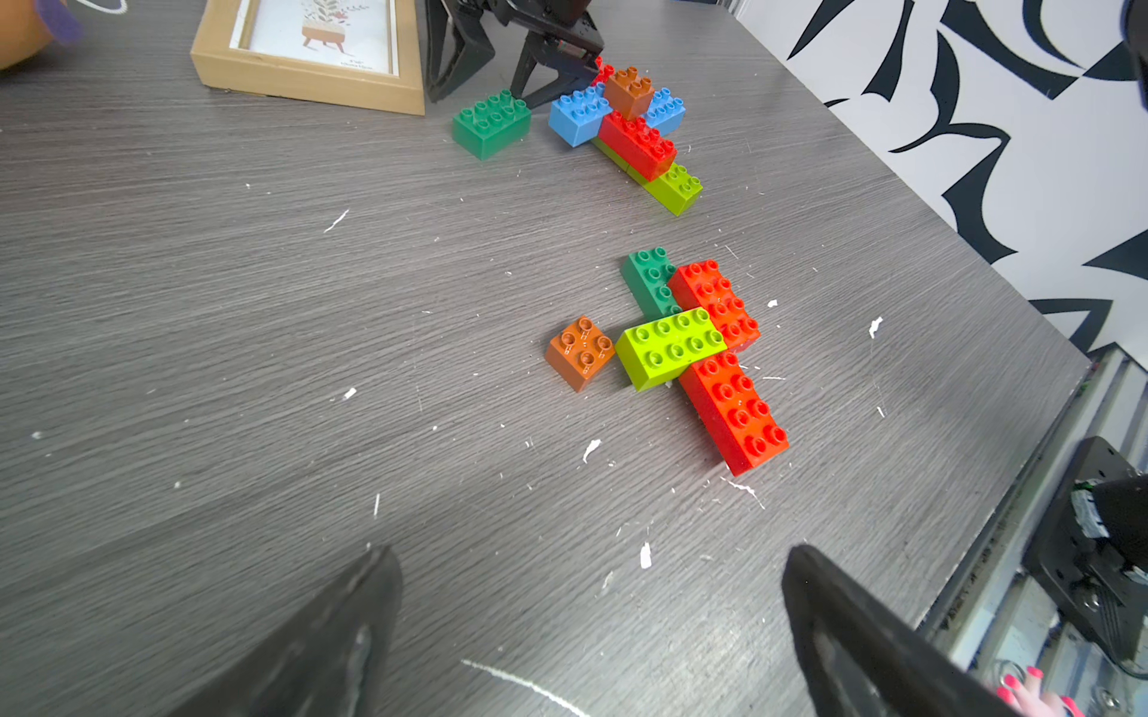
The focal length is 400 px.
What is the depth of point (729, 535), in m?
0.235
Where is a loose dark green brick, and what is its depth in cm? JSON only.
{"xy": [491, 123], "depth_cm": 32.4}
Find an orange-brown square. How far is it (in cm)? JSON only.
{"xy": [578, 354], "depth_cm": 24.4}
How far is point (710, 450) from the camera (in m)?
0.259
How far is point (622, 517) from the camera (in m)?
0.222
